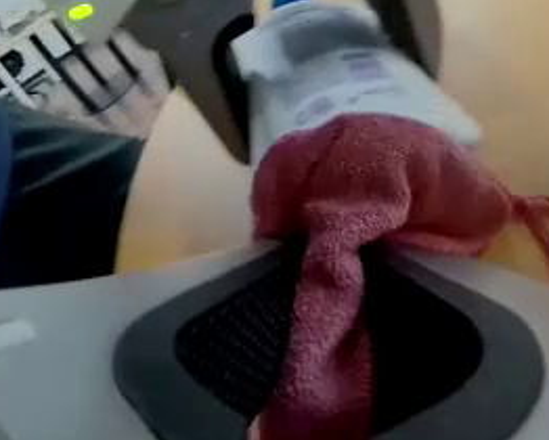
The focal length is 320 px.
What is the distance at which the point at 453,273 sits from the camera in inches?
3.16

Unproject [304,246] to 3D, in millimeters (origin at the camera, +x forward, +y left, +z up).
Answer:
(110, -10, -9)

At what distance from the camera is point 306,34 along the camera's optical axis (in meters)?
0.133

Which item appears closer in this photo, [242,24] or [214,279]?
[214,279]

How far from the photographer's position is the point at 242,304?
0.290 feet

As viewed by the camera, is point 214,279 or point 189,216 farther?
point 189,216

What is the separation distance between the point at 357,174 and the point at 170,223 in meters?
0.167

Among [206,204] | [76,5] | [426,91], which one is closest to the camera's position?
[76,5]

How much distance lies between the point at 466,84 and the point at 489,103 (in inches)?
0.96

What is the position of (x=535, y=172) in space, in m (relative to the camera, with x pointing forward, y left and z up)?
(0.133, -0.133, 0.013)

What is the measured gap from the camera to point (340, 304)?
104 mm

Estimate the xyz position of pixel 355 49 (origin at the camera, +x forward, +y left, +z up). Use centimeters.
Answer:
(12.0, -3.4, 7.2)

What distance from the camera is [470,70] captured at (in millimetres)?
177

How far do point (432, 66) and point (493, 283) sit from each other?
105 mm

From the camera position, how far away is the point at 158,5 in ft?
0.321

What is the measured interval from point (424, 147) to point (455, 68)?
0.141 meters

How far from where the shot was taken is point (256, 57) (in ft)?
0.466

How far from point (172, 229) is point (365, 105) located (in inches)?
6.81

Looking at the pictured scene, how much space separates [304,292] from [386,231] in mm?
34

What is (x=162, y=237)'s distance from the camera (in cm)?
23.2

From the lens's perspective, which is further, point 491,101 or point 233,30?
point 491,101

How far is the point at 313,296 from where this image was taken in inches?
4.17

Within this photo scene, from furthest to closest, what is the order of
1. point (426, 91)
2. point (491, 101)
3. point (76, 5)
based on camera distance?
point (491, 101)
point (426, 91)
point (76, 5)
